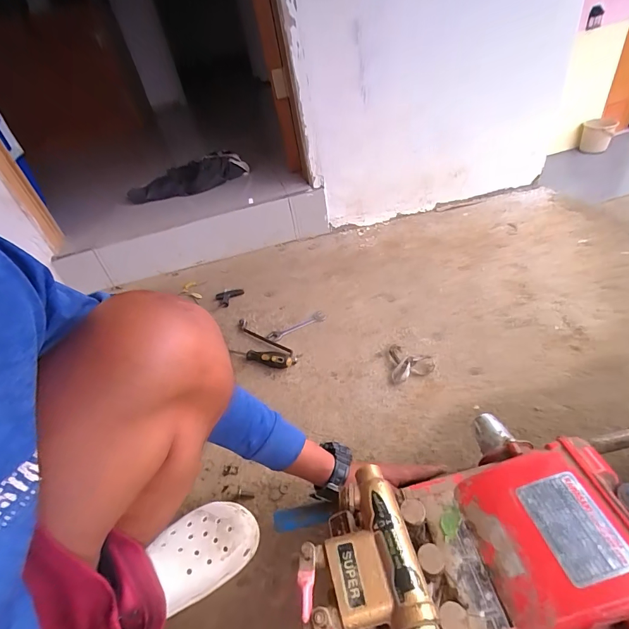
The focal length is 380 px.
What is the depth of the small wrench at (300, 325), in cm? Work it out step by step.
Edge pixels: (269, 339), (324, 314)
True size across the view ≈ 14.7 cm
Apparent size = √((324 − 269)² + (339 − 314)²) = 60 px
Depth = focal length × true size / apparent size = 380 × 14.7 / 60 = 93.1 cm
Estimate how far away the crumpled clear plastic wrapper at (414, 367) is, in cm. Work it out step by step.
Edge pixels: (390, 364), (435, 364)
True size across the view ≈ 9.5 cm
Apparent size = 435 − 390 = 45 px
Depth = focal length × true size / apparent size = 380 × 9.5 / 45 = 80.2 cm
